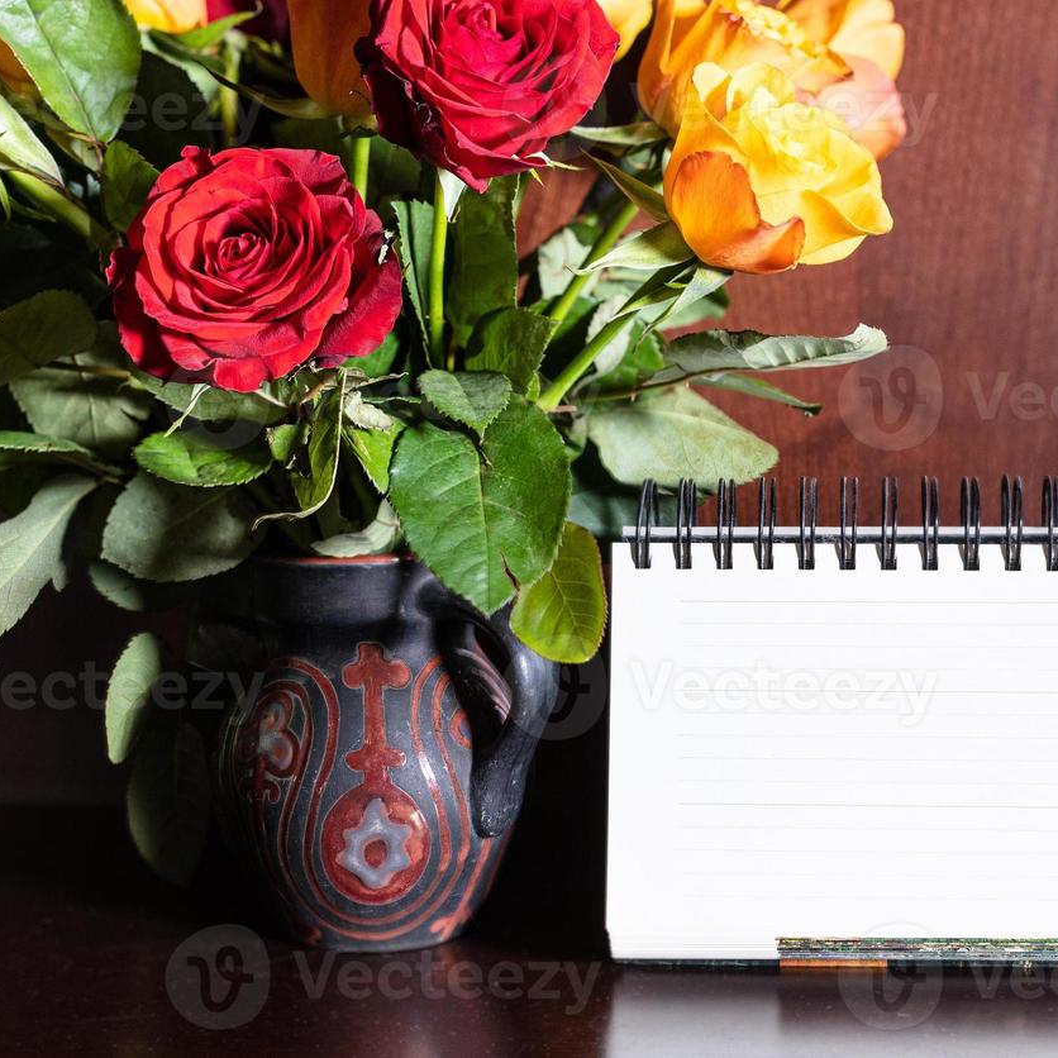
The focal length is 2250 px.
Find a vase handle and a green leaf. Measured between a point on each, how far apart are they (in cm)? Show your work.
Vase handle: pixel (520, 715), depth ≈ 61.3 cm
Green leaf: pixel (765, 351), depth ≈ 61.5 cm
Gap in the image plane ≈ 12.0 cm
Depth gap = 61.5 - 61.3 = 0.2 cm
Total distance = √(gap in the image plane² + depth gap²) = √(12.0² + 0.2²) = 12.0 cm
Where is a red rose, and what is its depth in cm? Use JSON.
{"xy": [253, 268], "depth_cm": 55.3}
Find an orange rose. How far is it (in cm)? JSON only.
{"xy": [768, 176], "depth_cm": 57.0}
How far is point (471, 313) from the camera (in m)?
0.617
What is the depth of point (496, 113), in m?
0.557
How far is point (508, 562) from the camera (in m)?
0.571
